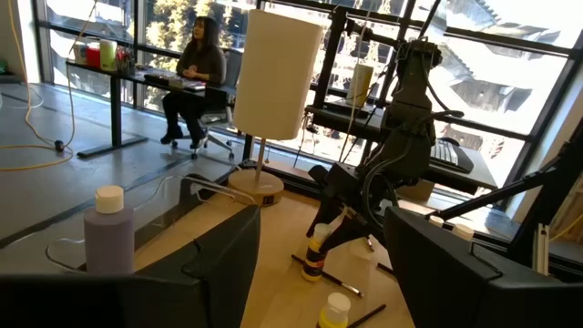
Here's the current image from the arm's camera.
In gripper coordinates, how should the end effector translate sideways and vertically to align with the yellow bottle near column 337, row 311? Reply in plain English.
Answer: It's 38 millimetres right and 209 millimetres down.
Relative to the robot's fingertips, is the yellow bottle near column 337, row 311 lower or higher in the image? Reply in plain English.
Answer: The yellow bottle near column 337, row 311 is lower in the image.
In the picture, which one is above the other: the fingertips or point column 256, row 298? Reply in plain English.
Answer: In the picture, the fingertips are above point column 256, row 298.
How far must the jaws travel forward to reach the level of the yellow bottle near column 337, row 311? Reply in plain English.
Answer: 158 millimetres or so.
